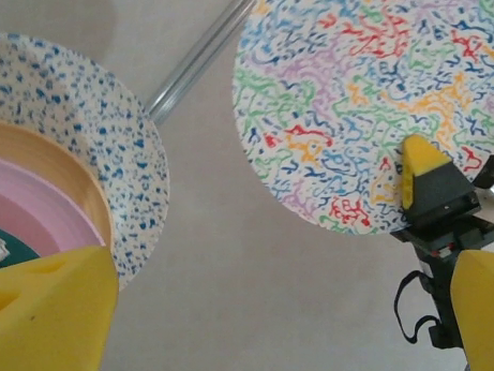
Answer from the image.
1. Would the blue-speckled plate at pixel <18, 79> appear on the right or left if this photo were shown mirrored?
right
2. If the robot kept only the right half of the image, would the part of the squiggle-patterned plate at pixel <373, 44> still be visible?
yes
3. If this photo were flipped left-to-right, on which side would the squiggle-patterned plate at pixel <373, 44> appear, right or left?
left
